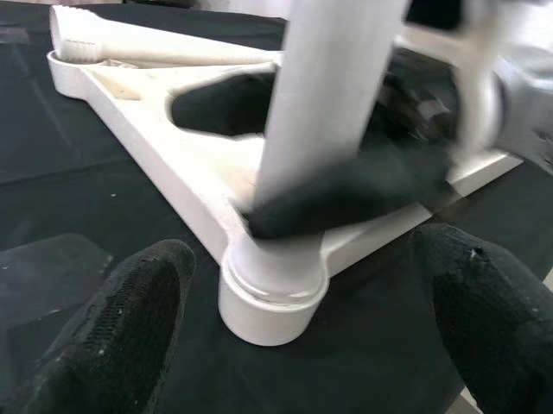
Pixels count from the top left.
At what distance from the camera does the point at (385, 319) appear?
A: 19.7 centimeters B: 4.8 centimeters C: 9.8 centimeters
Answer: A
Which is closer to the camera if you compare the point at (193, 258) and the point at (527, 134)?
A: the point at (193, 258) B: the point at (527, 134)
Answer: A
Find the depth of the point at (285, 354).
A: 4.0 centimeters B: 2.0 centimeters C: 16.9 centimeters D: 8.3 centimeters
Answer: C
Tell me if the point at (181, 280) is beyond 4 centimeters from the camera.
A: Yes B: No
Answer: A
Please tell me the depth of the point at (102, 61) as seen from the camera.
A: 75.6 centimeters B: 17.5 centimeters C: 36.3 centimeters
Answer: C
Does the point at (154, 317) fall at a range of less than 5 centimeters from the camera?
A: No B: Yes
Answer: A
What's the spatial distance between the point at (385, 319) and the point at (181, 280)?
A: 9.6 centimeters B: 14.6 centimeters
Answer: B
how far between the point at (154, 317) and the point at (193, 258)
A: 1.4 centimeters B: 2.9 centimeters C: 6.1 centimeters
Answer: B
